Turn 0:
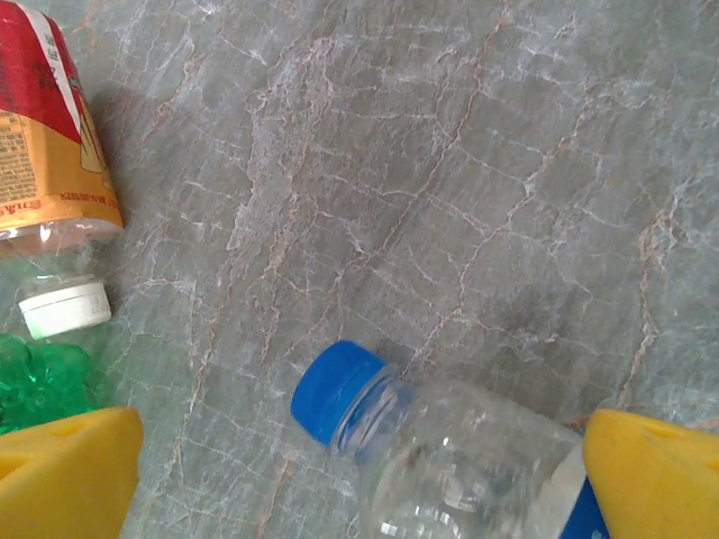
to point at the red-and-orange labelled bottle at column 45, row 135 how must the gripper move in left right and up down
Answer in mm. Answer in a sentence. 124 mm left and 44 mm up should do it.
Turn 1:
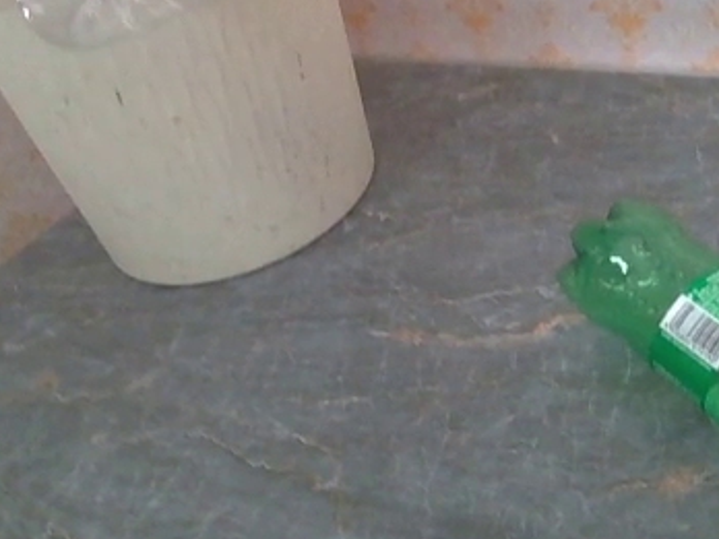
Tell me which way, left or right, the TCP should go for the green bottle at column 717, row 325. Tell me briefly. Right, I think.
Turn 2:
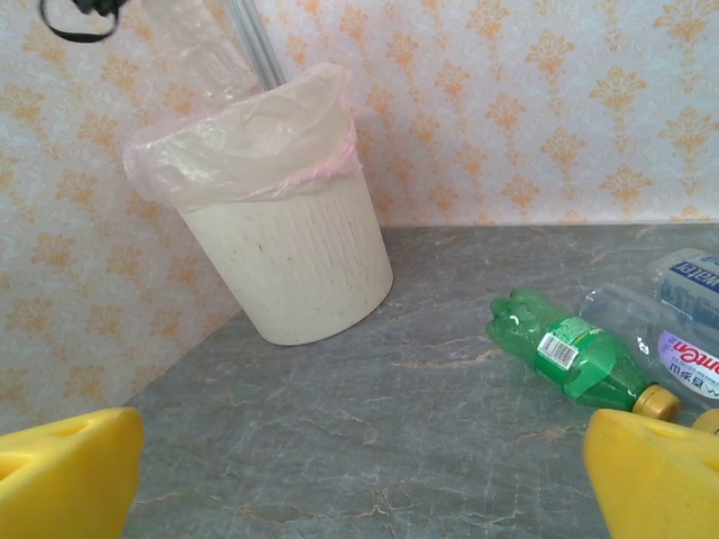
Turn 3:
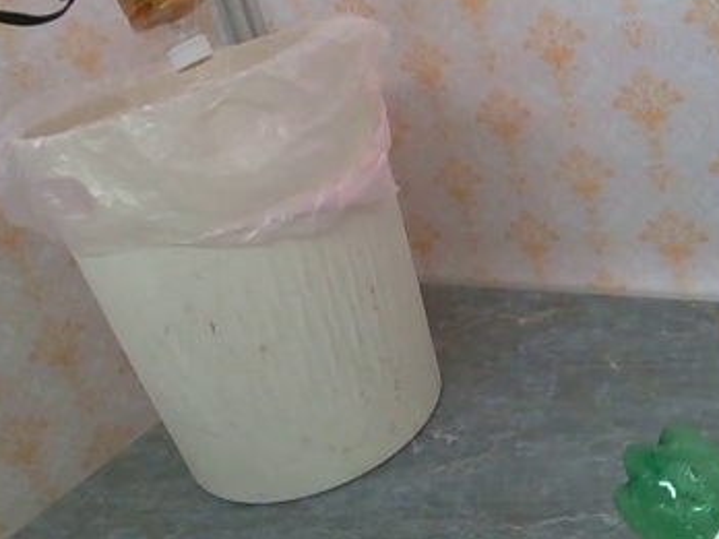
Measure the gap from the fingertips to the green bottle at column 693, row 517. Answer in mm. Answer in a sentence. The fingertips are 350 mm from the green bottle at column 693, row 517.
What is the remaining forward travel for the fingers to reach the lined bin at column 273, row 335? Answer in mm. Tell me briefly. About 369 mm.
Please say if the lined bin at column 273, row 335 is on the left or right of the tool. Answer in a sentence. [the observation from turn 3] I'm going with left.
